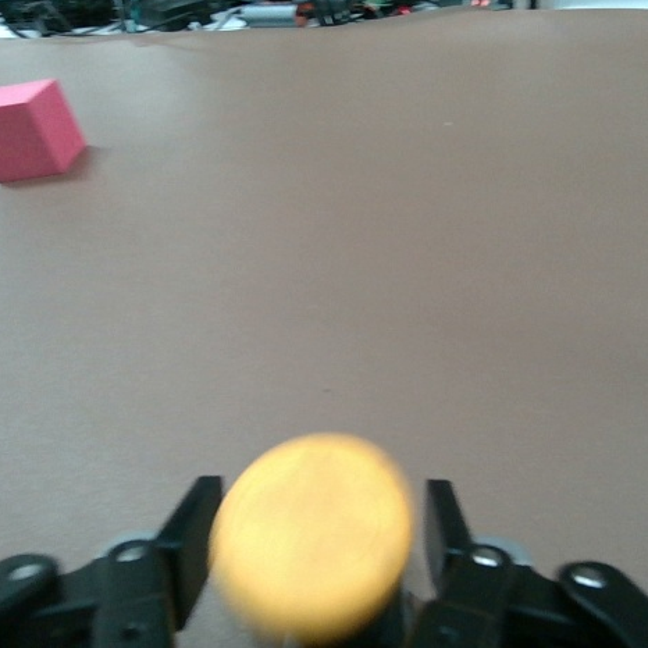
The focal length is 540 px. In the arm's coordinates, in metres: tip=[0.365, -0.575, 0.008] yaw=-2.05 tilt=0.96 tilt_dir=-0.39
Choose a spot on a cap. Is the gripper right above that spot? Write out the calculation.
Cap: pixel (312, 533)
Spot straight below the gripper: (323, 524)
Offset right in the picture ≈ 0.006 m, ignoring height (the point only appears left of the landing spot because of the viewpoint)
Offset up in the picture ≈ -0.024 m
Picture right, in the arm's axes = (cos(yaw), sin(yaw)) = (cos(-2.05), sin(-2.05)) = (-0.461, -0.887)
Picture up, in the arm's axes = (-sin(yaw), cos(yaw)) = (0.887, -0.461)
Move = offset right * picture right + offset up * picture up = 0.006 * (-0.461, -0.887) + (-0.024) * (0.887, -0.461) = (-0.024, 0.006) m
Goal = tip + move = (0.365, -0.575) + (-0.024, 0.006) = (0.341, -0.569) m
Distance to move = sqrt((-0.024)^2 + 0.006^2) = 0.025 m
Lined up (within 0.02 m)? 0.025 >= 0.02, so no
